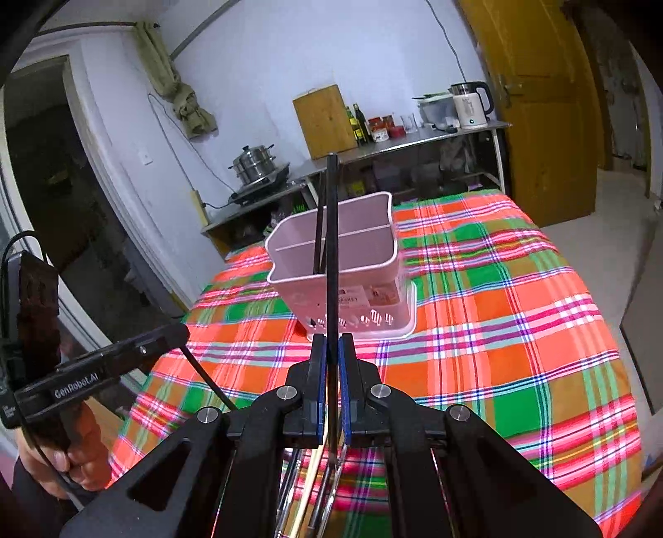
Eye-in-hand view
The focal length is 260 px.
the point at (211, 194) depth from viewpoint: 154 cm
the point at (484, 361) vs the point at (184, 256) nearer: the point at (484, 361)
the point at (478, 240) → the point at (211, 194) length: 166 cm
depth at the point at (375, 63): 111 cm
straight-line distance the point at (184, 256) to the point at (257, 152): 74 cm
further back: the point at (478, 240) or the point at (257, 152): the point at (257, 152)
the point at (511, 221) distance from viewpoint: 34 cm
